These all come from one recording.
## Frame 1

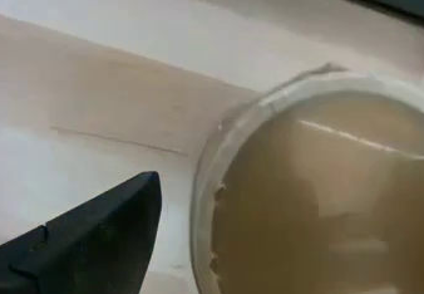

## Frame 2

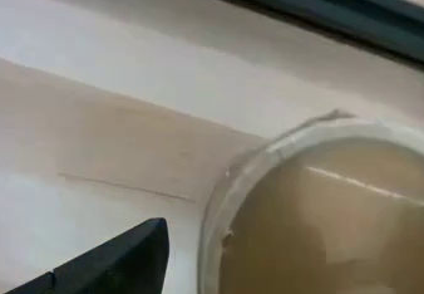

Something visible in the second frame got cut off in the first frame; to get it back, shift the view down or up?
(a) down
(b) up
b
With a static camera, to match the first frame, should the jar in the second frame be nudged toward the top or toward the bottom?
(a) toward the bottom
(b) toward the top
b
